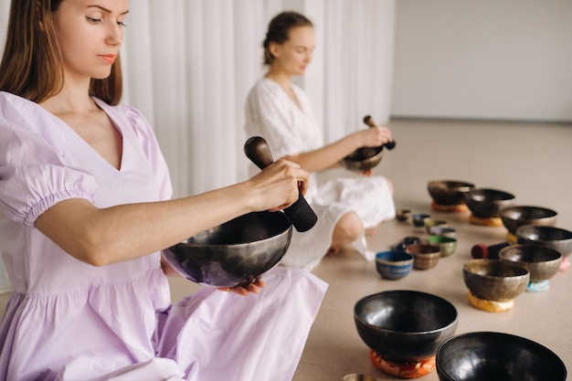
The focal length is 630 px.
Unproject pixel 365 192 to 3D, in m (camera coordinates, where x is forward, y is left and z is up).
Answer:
(3.30, -0.42, -0.01)

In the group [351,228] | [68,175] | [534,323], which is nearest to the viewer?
[68,175]

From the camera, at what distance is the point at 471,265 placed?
243 centimetres

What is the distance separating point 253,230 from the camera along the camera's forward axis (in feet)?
5.16

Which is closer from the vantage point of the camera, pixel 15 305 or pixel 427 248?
pixel 15 305

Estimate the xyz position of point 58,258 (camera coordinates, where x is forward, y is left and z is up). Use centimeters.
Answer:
(130, 47, -14)

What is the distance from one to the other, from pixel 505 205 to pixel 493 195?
0.20m

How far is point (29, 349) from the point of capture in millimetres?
1262

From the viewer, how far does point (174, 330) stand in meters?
1.52

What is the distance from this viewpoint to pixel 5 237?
4.37ft

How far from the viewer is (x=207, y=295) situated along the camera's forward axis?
1561mm

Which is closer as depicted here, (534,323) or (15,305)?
(15,305)

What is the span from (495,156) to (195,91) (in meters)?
3.24

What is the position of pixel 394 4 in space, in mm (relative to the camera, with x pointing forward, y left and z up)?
(8438, -1445, 2488)

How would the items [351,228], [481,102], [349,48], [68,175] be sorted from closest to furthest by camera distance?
[68,175]
[351,228]
[349,48]
[481,102]

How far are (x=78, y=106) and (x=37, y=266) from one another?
39cm

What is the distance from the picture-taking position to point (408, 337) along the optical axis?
1.74 metres

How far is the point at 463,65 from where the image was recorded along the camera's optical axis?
860 cm

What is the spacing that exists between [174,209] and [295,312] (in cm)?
49

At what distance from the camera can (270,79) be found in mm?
3002

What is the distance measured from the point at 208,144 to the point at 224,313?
7.02 ft

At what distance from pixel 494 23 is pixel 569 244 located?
6.41 meters

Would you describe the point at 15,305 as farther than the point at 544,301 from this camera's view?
No
